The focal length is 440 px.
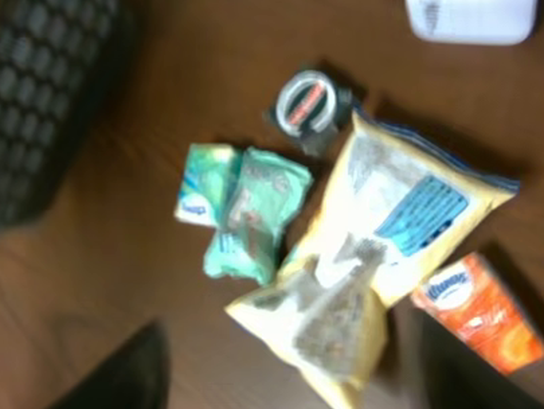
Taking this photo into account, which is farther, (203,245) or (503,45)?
(203,245)

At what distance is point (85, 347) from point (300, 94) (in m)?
0.36

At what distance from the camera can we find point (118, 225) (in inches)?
19.75

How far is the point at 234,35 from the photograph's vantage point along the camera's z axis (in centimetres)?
47.5

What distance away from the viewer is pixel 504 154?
320mm

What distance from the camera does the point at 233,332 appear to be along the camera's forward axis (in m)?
0.40

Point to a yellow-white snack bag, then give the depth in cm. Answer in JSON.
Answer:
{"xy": [392, 248], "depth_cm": 30.6}

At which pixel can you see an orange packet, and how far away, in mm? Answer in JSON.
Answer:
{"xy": [482, 314], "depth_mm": 279}

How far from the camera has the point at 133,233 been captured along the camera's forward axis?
1.601 feet

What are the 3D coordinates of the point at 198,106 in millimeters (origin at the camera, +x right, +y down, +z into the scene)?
(-81, -108, 481)

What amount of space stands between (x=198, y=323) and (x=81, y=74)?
0.31 m

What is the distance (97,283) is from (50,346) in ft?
0.33

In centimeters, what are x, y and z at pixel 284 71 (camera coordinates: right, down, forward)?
(1.2, -13.3, 43.3)

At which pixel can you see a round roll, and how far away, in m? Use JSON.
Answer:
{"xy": [304, 100], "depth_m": 0.387}

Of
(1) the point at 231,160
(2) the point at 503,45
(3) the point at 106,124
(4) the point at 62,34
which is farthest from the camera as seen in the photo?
(3) the point at 106,124

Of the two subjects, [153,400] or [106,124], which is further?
[106,124]

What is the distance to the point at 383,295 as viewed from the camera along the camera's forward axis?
0.33 metres

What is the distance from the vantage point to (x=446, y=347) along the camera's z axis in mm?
75

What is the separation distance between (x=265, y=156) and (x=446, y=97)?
0.530 feet

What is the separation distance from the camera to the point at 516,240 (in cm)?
30.5
